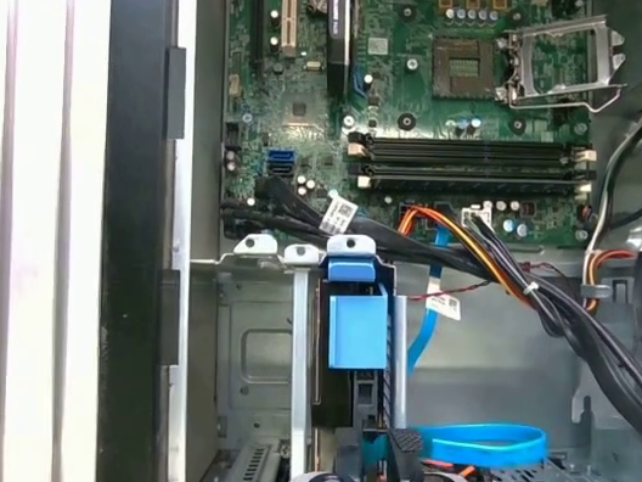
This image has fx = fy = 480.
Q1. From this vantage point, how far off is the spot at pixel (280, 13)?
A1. 32.3 centimetres.

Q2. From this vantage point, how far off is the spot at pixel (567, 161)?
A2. 31.0 centimetres.

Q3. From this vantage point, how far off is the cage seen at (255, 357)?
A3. 32.4 centimetres.

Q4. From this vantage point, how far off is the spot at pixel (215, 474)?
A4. 27.1 centimetres.

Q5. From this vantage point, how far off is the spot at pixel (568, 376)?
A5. 32.2 centimetres.

